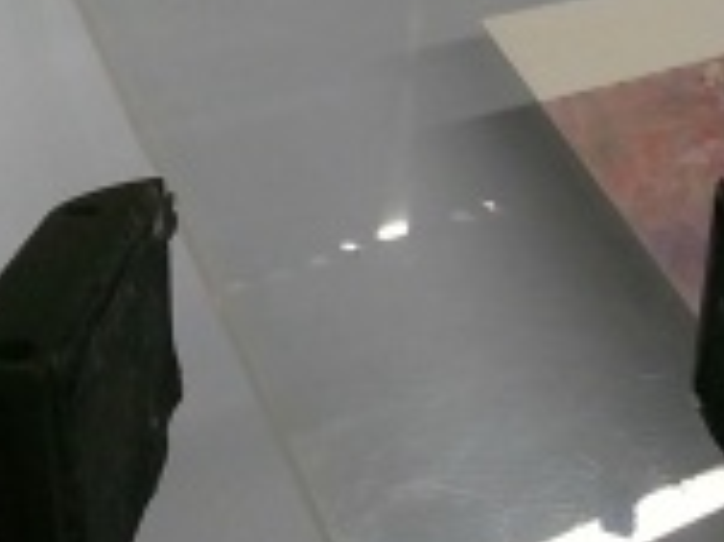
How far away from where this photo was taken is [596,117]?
0.182 meters

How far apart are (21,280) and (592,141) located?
11.7 cm

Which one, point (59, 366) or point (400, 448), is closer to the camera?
point (59, 366)

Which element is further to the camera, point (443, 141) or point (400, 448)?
point (443, 141)

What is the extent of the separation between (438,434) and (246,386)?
0.112 ft

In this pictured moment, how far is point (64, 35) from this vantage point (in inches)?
7.77

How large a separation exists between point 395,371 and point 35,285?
10.5cm

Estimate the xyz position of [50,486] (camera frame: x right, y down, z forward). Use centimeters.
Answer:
(-2.3, 1.6, 7.6)

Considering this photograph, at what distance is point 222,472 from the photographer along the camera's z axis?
16.8 centimetres

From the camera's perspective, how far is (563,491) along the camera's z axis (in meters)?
0.181

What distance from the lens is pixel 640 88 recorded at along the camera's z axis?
0.188 m

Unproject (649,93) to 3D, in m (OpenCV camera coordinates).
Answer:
(0.052, -0.032, 0.187)

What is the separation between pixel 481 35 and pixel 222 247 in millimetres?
77

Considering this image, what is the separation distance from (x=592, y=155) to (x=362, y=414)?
59 mm

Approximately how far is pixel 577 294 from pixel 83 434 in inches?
5.38

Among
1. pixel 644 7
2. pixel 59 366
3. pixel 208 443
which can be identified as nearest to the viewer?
pixel 59 366

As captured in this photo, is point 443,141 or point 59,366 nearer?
point 59,366

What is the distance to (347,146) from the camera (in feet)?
0.662

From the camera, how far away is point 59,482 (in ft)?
0.249

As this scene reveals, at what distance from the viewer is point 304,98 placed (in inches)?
8.05

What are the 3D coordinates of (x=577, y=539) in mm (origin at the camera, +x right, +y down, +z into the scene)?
(37, 46, 178)

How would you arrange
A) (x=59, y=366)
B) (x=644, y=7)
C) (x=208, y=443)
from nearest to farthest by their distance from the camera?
(x=59, y=366)
(x=208, y=443)
(x=644, y=7)

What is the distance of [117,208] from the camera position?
3.91 inches
